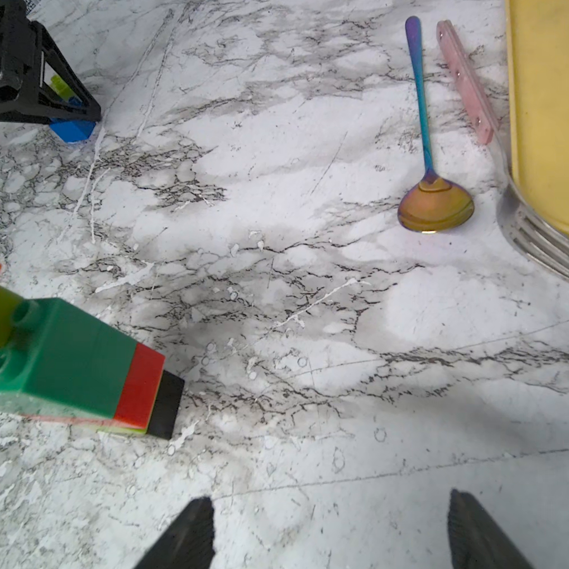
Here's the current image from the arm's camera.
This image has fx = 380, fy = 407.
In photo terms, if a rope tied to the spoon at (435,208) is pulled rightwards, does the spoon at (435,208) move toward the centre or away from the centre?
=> Away from the centre.
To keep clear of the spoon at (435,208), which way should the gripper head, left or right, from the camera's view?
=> Left.
